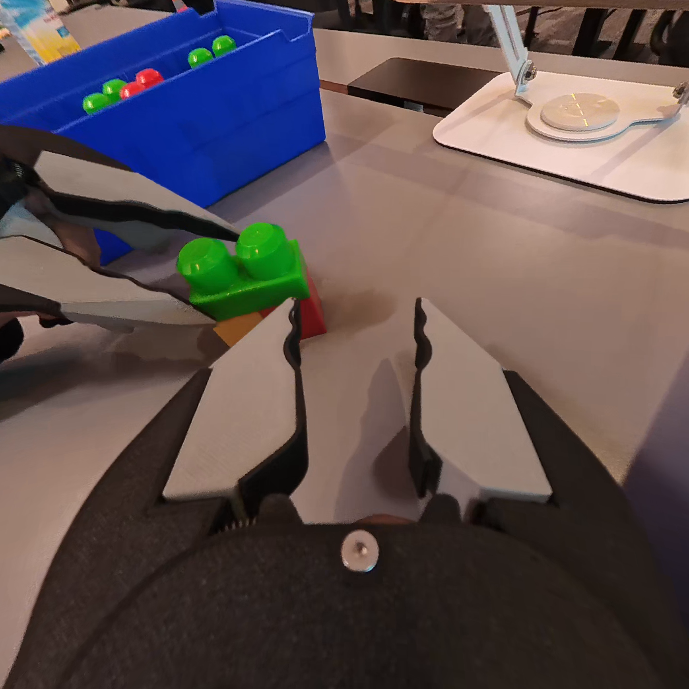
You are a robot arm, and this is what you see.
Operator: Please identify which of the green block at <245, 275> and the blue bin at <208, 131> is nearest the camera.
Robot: the green block
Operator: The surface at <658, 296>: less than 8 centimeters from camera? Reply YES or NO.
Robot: NO
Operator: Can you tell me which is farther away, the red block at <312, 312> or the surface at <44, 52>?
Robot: the surface at <44, 52>
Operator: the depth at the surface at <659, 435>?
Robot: approximately 14.8 centimeters
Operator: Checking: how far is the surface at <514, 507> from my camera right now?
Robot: approximately 6.0 centimeters
